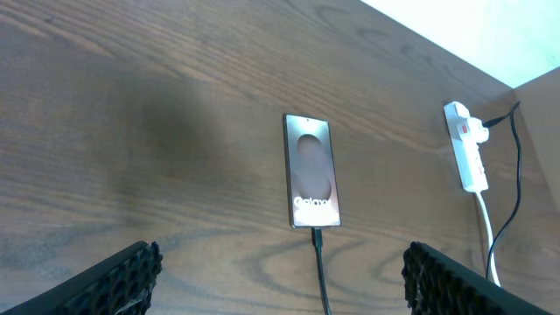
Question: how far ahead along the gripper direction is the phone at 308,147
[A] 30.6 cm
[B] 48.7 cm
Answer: A

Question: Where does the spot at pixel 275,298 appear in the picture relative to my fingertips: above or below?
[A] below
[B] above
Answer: A

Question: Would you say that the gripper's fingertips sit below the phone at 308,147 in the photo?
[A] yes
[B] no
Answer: A

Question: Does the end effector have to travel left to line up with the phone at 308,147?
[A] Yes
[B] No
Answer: B

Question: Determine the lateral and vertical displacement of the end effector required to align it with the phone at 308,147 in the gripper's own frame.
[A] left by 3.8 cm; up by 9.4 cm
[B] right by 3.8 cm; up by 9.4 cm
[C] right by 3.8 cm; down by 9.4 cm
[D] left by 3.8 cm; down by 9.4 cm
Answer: C

